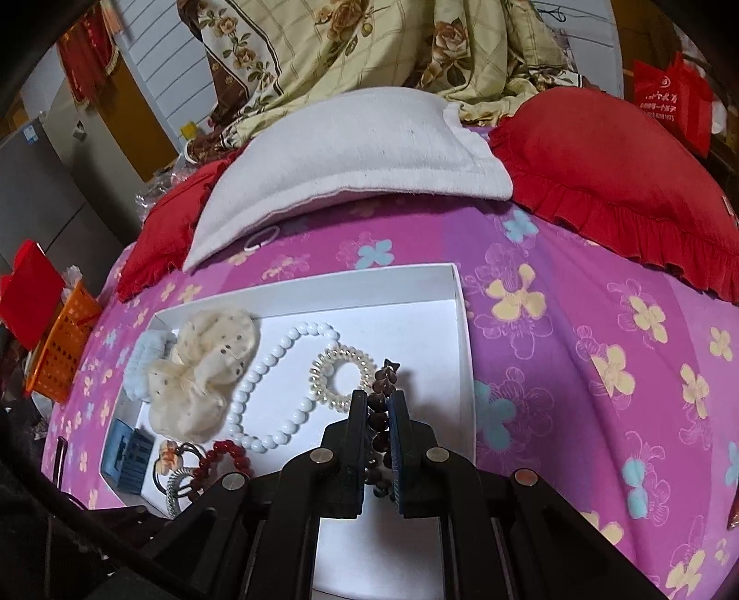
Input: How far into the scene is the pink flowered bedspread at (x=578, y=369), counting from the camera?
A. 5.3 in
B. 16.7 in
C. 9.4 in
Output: A
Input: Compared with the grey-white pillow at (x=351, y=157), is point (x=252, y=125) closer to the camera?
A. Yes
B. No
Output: B
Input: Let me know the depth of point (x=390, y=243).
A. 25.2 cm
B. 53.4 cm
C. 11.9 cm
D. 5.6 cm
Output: A
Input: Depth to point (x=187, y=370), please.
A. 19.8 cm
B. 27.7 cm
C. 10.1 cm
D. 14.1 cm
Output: A
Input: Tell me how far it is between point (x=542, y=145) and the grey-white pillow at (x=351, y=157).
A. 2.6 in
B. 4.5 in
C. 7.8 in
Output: C
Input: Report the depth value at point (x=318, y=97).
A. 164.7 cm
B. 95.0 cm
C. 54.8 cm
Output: C
